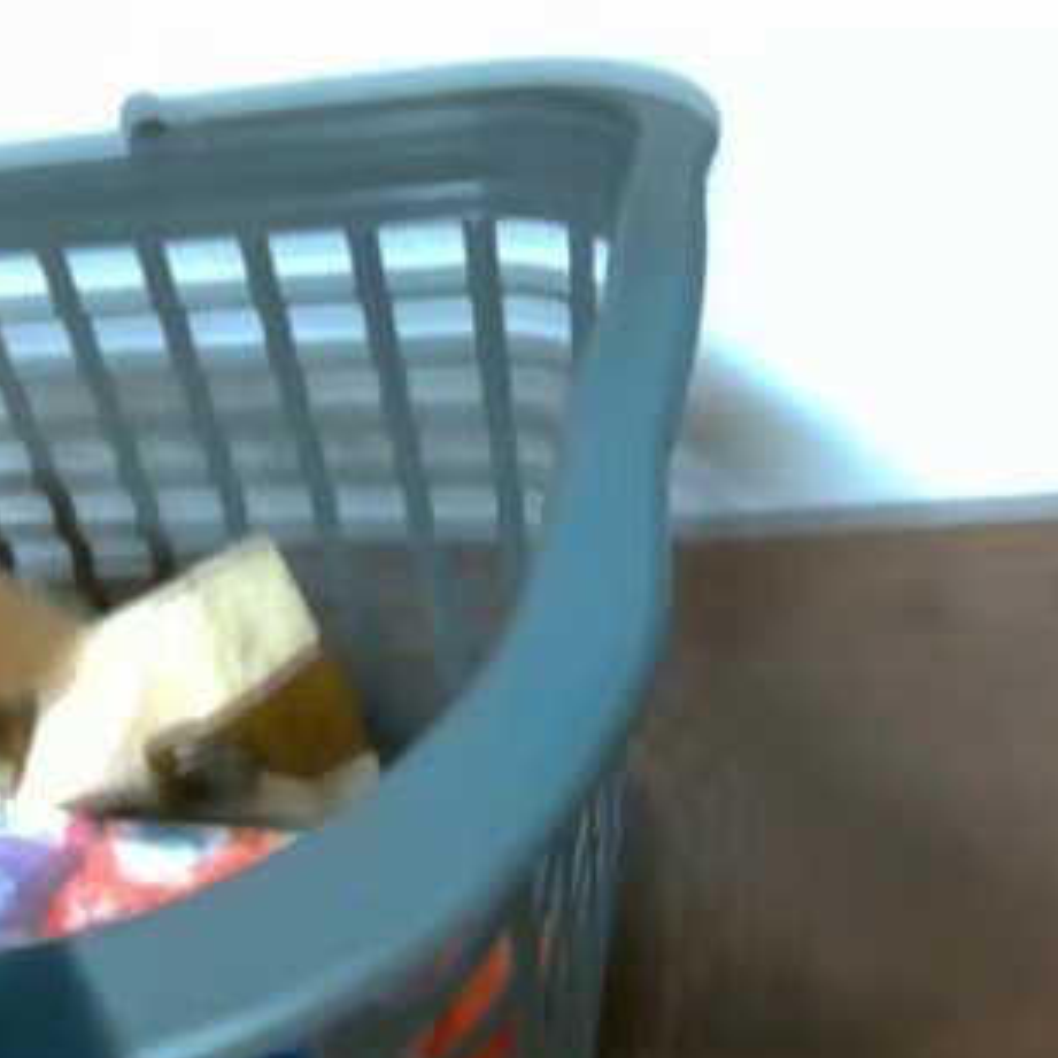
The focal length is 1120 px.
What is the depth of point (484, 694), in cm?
15.0
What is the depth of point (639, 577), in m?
0.156
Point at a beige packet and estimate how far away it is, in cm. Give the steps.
Location: (194, 721)
Edges: (44, 801), (326, 656)
Size in pixels = sqrt((326 - 44)^2 + (801 - 656)^2) = 317 px
Real size ≈ 10.2 cm
Depth = focal length * real size / size in pixels = 1120 * 10.2 / 317 = 36.0 cm
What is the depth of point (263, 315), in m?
0.387
